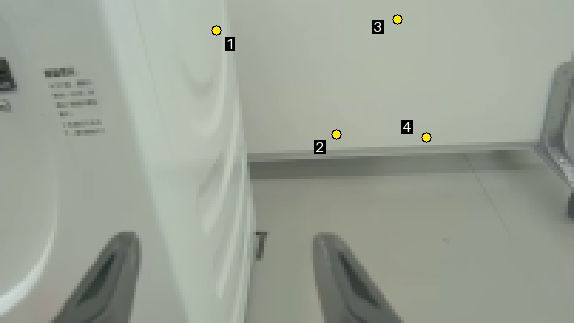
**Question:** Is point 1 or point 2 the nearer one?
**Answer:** point 1

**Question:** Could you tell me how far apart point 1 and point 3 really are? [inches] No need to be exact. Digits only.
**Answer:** 16

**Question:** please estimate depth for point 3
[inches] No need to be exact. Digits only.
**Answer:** 34

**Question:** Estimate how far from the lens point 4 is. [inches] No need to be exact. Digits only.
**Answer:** 38

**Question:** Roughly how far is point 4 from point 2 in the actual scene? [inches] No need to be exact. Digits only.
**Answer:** 7

